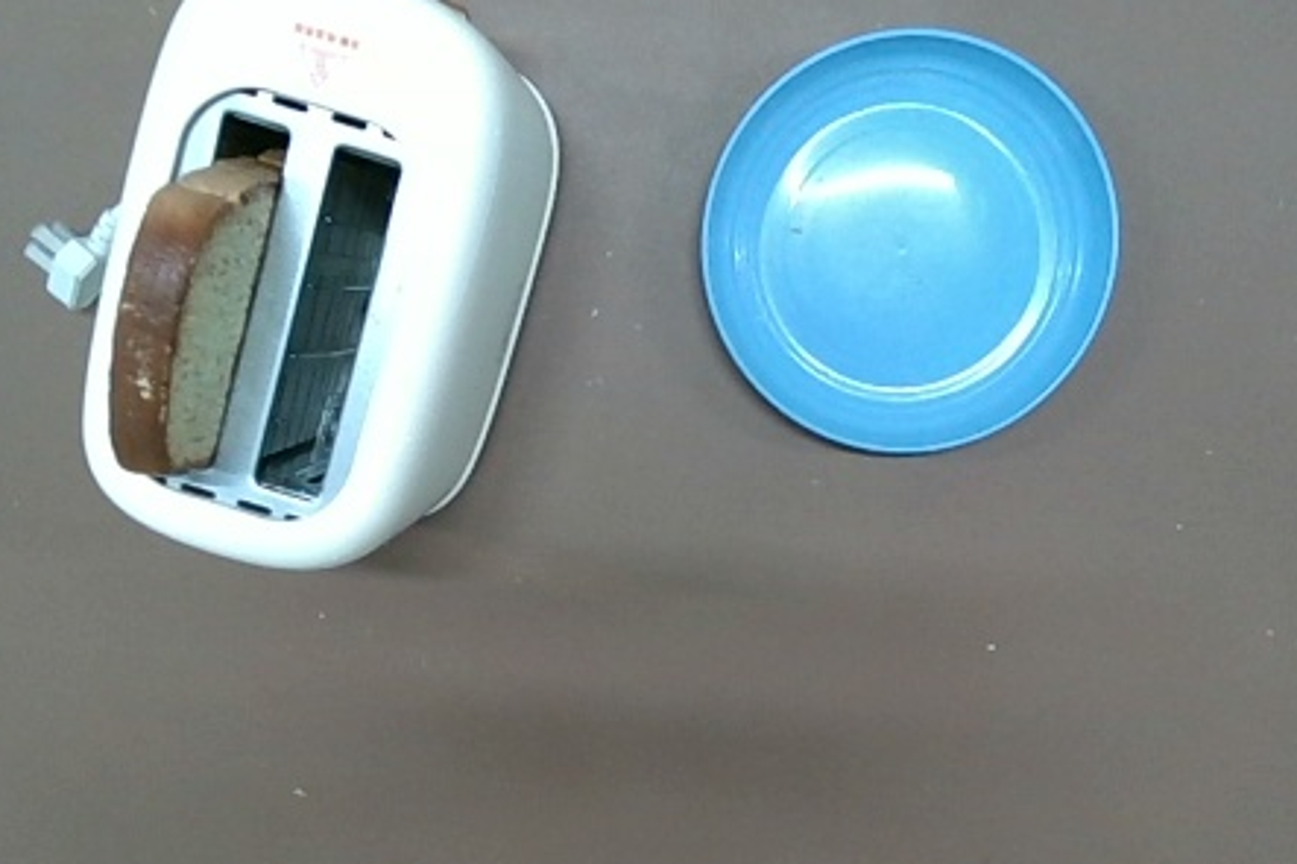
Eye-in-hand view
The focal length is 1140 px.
Let's figure out how wide the plate @ x=911, y=200 is. Roughly is fine. Don't use digits.
twenty centimetres
Who's closer to the camera, the slice @ x=197, y=259 or the plate @ x=911, y=200?
the slice
Tell me the distance between the toaster @ x=326, y=68 and the plate @ x=911, y=200. Roughly is fine. Don't use digits.
twenty-eight centimetres
